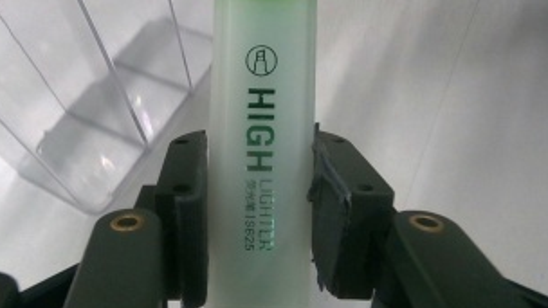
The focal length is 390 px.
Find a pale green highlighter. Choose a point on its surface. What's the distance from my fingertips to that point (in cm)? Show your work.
Where the fingertips would meet: pixel (246, 184), depth ≈ 10.8 cm
Pale green highlighter: pixel (264, 35), depth ≈ 7.9 cm
Forward = object depth - fingertip depth = 7.9 - 10.8 = -2.9 cm
Right of the fingertips ≈ 0.2 cm
Down from the fingertips ≈ -2.9 cm
Total distance = √(forward² + right² + down²) = √((-2.9)² + 0.2² + (-2.9)²) = 4.1 cm
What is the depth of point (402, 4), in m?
0.230
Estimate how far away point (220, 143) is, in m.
0.080
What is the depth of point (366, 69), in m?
0.208
